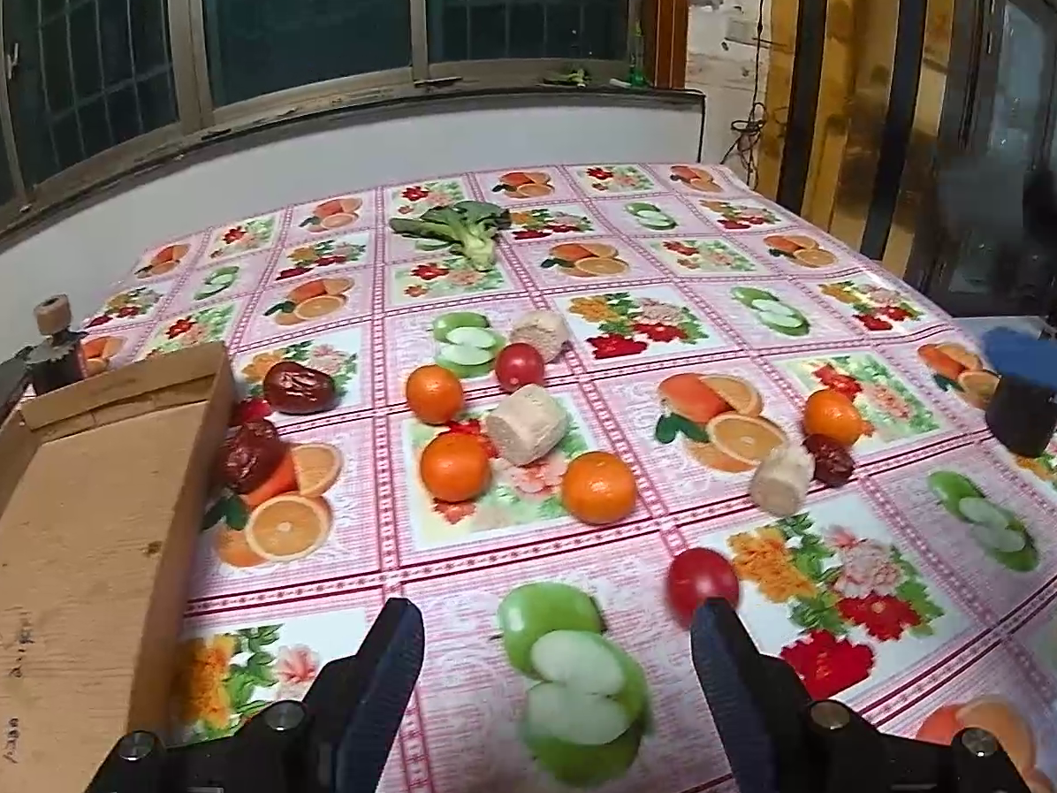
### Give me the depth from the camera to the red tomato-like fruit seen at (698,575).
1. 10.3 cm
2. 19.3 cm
2.

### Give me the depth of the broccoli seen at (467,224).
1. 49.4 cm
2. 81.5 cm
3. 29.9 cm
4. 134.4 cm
1.

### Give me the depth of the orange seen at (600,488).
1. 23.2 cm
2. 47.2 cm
1.

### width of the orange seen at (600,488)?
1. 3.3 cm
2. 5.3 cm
1.

